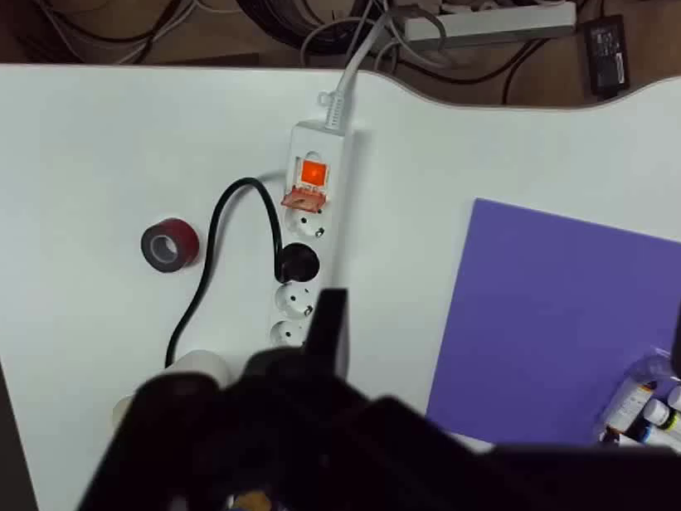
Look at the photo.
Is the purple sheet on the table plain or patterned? Plain, with no pattern
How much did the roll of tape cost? Can't tell from the photo
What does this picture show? A white table seen from above, with a power strip, a roll of tape, a purple sheet and some small bottles, partly hidden by a dark gripper.
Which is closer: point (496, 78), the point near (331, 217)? The point near (331, 217).
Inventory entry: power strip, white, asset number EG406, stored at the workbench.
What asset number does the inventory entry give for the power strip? The asset number given is EG406.
